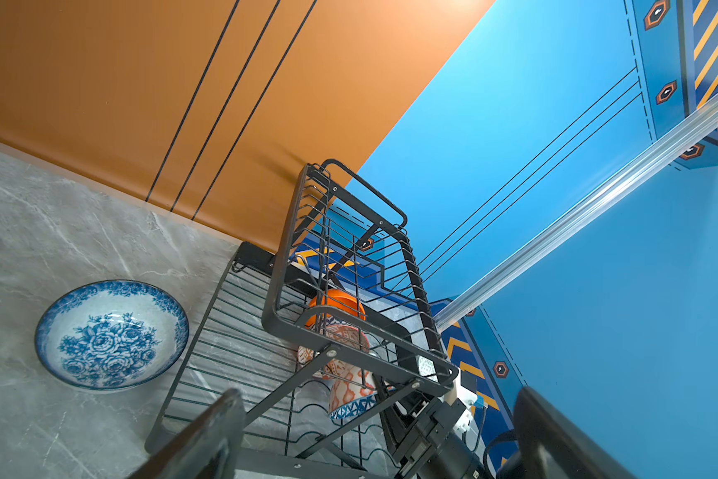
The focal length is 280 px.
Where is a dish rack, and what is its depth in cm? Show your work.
Pixel: (246, 314)
Edge pixels: (283, 475), (401, 211)
Size in pixels = √((401 - 283)² + (475 - 211)²) = 289 px
Actual size ≈ 49.6 cm
Distance from the camera = focal length · actual size / size in pixels = 280 · 49.6 / 289 = 48.1 cm
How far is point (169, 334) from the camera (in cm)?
34.0
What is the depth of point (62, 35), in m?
0.340
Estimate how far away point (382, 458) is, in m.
0.476
